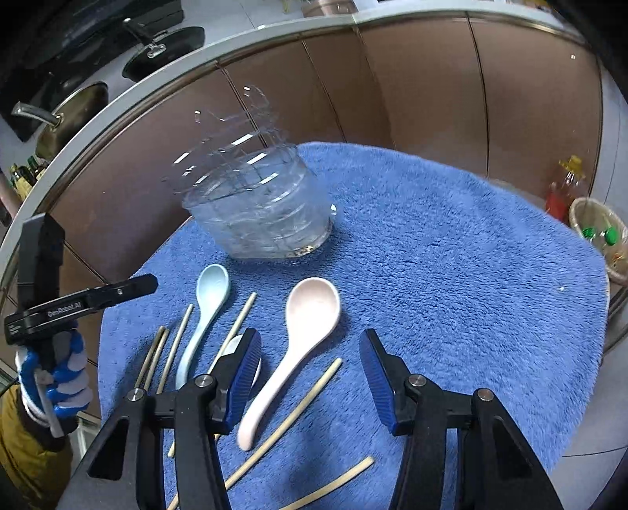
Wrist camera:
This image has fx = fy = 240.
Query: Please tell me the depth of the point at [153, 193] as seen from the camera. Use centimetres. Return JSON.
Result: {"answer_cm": 45.6}
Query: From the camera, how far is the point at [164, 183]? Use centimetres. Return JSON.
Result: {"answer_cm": 46.3}
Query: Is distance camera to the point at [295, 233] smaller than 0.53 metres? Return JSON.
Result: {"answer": true}
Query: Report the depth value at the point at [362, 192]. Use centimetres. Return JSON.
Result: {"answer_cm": 28.0}
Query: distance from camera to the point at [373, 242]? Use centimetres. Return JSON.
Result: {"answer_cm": 22.5}
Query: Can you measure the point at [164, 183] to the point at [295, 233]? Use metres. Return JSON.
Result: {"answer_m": 0.447}
